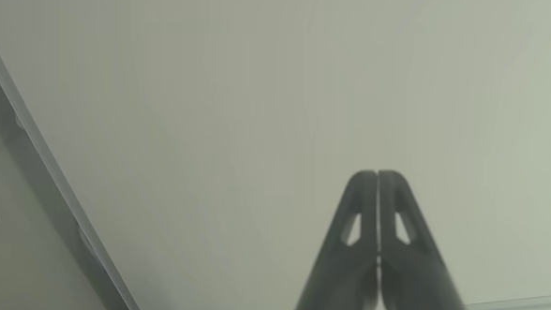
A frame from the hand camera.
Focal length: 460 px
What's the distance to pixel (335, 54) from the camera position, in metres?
0.609 metres

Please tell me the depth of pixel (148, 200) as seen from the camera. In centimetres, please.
79.2 centimetres

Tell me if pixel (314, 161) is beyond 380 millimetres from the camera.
yes

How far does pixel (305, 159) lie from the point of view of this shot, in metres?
0.710 metres

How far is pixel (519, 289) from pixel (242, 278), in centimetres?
53.2 centimetres

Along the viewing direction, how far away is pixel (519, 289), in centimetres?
81.5 centimetres

